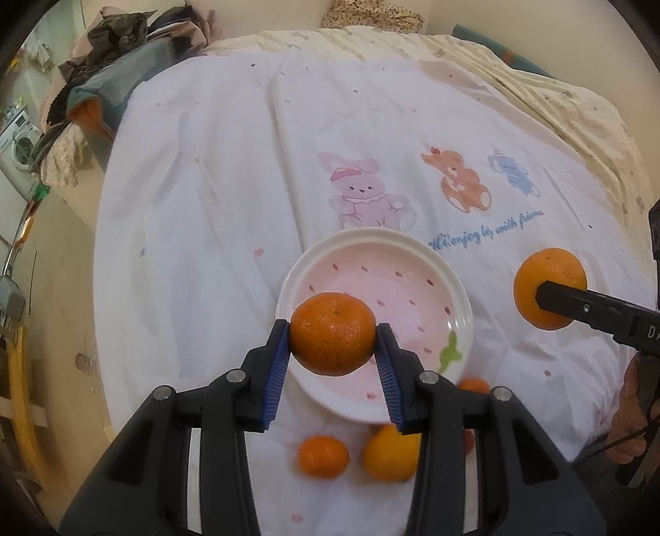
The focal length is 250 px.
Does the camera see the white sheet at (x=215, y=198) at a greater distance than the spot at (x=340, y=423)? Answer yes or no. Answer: Yes
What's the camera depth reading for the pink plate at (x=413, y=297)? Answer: 27.1 cm
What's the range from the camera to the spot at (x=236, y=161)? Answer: 32.5 cm
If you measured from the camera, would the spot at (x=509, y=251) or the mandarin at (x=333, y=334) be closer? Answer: The mandarin at (x=333, y=334)
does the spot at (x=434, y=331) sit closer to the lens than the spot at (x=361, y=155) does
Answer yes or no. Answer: Yes
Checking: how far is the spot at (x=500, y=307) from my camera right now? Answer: 25.8 cm
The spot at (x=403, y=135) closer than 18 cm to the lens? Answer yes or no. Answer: No
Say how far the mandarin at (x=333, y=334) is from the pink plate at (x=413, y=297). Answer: 18.9 cm
